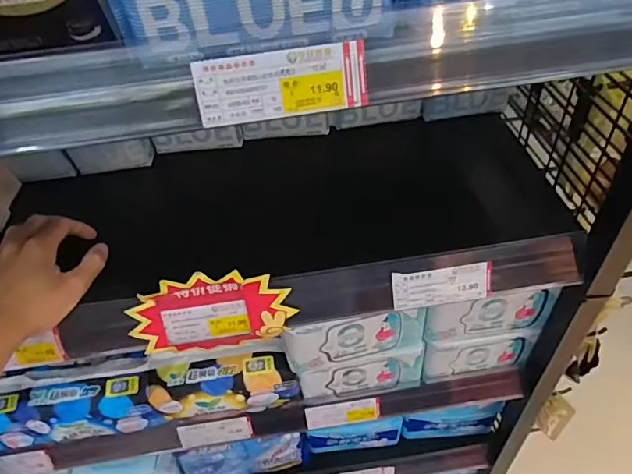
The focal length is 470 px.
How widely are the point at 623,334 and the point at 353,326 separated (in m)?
1.62

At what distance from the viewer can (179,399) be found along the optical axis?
1.788 ft

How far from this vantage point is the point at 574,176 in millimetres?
518

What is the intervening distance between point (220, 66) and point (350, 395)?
458 mm

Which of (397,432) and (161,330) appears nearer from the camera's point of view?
(161,330)

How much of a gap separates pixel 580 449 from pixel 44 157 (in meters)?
1.98

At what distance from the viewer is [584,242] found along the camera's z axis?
44.7 cm

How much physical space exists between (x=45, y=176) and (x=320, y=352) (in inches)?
15.76

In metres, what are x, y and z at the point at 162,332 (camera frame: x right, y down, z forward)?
(-0.143, 0.089, 0.439)

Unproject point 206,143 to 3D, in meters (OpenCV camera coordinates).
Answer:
(-0.141, -0.120, 0.604)

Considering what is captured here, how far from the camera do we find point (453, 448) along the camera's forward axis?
0.84 metres

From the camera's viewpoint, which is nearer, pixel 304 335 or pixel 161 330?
pixel 161 330

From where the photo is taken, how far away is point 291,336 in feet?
1.62

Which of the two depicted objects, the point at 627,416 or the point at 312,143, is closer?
the point at 312,143

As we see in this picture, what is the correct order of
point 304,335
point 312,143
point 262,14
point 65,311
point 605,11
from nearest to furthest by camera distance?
1. point 262,14
2. point 605,11
3. point 65,311
4. point 304,335
5. point 312,143

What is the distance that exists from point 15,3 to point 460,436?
84.7cm

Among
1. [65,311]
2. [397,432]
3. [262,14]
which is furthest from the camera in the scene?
[397,432]

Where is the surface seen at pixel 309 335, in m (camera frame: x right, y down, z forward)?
(-0.007, 0.104, 0.494)

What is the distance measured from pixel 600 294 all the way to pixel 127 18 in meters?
0.46

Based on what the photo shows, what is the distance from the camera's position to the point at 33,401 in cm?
52.9

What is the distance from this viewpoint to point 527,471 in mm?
1828

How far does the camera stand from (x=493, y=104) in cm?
60.9

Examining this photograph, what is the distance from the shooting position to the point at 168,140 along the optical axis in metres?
0.60
